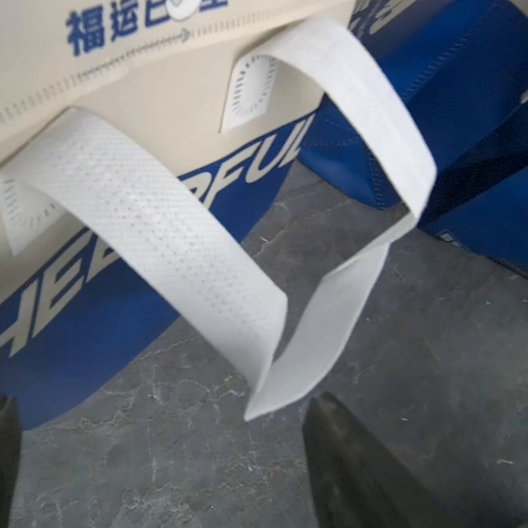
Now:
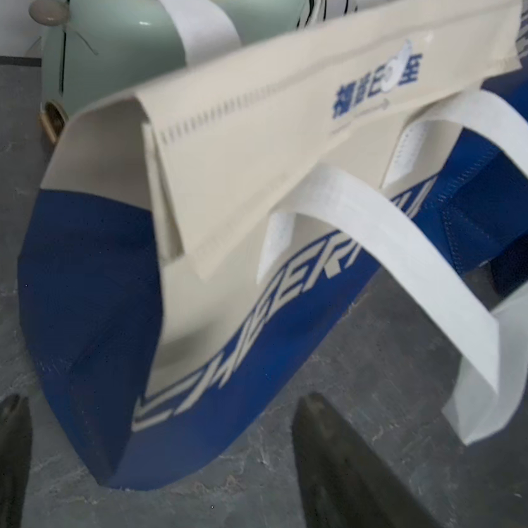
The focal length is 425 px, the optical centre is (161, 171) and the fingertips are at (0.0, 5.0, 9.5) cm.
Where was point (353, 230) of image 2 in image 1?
[73, 201]
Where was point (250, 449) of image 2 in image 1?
[142, 385]
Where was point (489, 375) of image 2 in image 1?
[260, 351]
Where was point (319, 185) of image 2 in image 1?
[58, 140]
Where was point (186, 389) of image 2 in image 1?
out of view
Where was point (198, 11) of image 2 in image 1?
out of view
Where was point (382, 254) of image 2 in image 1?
[113, 230]
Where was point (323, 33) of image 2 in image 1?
out of view
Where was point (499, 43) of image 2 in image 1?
out of view
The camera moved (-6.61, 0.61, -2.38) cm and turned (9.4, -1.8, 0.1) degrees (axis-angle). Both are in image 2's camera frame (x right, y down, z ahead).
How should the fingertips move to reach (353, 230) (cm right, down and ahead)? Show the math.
In image 1: (73, 201)
Lens distortion: small
With the camera's turn undone = (73, 201) rotated by (-9.4, 1.8, -0.1) degrees = (85, 272)
Shift in x = 85 - 353 = -268 px
Pixels from centre = 85 - 161 = -76 px
Depth = (focal length · move right - pixels from centre · move ahead) / shift = (425 · (-6.61) - (-76) · (-2.38)) / (-268) = (-2809.25 - 180.88) / (-268) = -2990.13 / (-268) = 11.2 cm
Right of the camera ≈ 5.1 cm
Down from the camera ≈ 1.4 cm
Offset = (right, down, depth) - fingertips = (5.1, 1.4, 11.2) - (0.0, 5.0, 9.5) = (5.1, -3.6, 1.7) cm
Between the fingers? no
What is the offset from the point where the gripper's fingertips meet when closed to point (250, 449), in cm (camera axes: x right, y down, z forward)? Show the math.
In image 1: (142, 385)
Lens distortion: small
With the camera's turn undone = (142, 385) rotated by (-9.4, 1.8, -0.1) degrees = (155, 481)
Shift in x = 155 - 250 = -95 px
Pixels from centre = 155 - 161 = -6 px
Depth = (focal length · move right - pixels from centre · move ahead) / shift = (425 · (-6.61) - (-6) · (-2.38)) / (-95) = (-2809.25 - 14.28) / (-95) = -2823.53 / (-95) = 29.7 cm
Right of the camera ≈ 6.3 cm
Down from the camera ≈ 18.2 cm
Offset = (right, down, depth) - fingertips = (6.3, 18.2, 29.7) - (0.0, 5.0, 9.5) = (6.3, 13.2, 20.2) cm
Between the fingers? no
